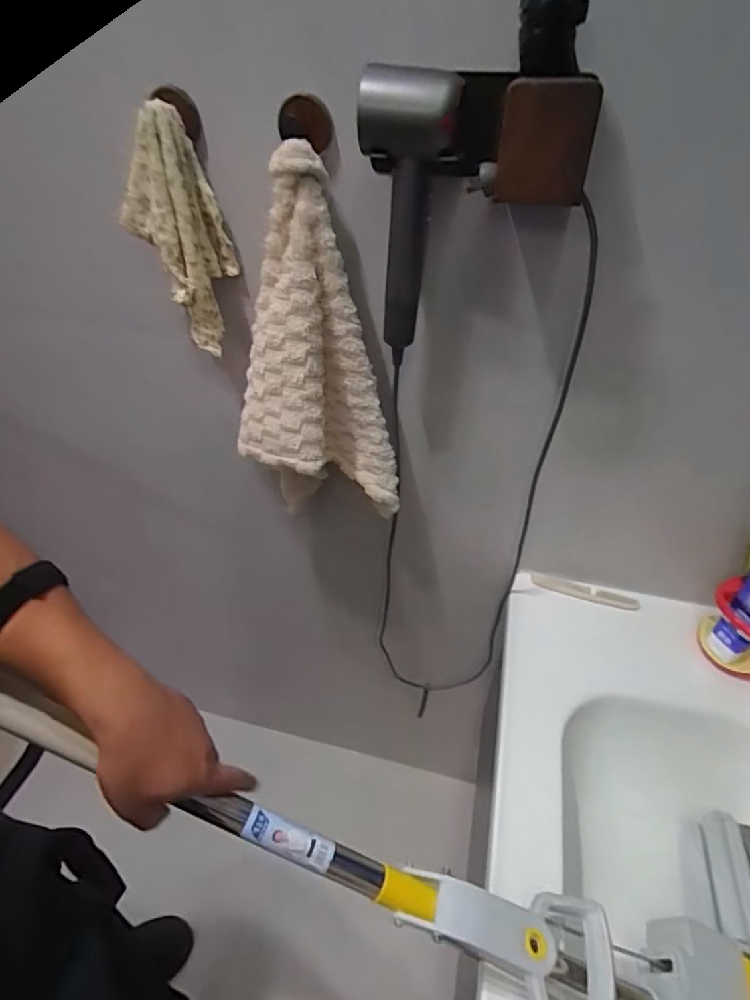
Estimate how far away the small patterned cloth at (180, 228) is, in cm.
61.8
